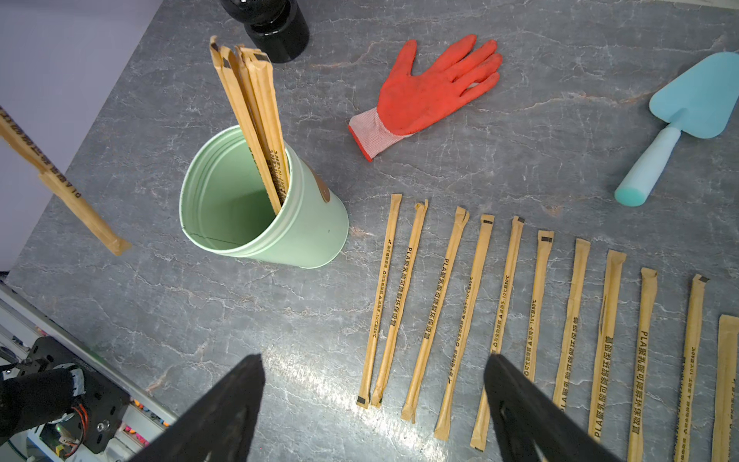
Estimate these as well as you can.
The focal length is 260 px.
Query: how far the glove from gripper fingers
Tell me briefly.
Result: 342 mm, roughly.
